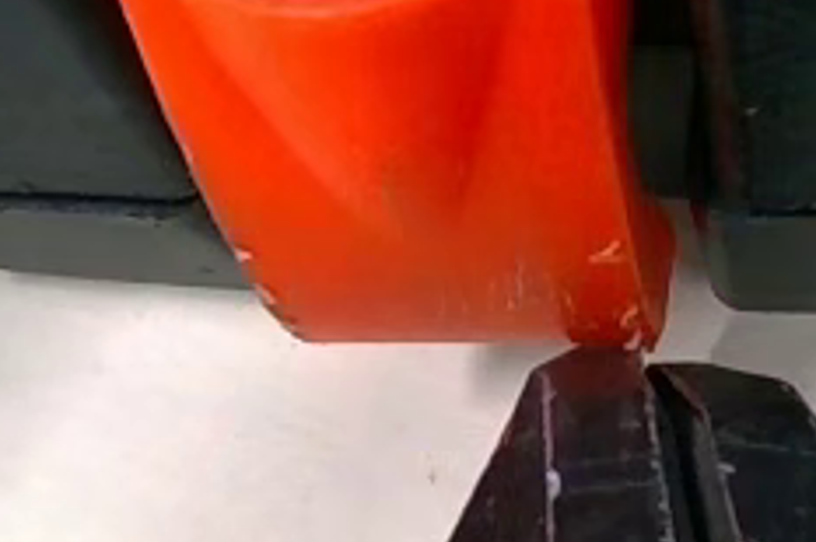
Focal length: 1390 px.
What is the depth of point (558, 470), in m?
0.09
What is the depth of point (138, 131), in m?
0.09
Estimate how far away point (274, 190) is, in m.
0.09
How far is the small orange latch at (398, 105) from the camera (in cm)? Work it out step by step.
Real size: about 2.7 cm
Opposite edges: (174, 123), (624, 88)
Apparent size = sqrt((624 - 174)^2 + (123 - 88)^2) = 451 px
Depth = focal length * real size / apparent size = 1390 * 2.7 / 451 = 8.3 cm
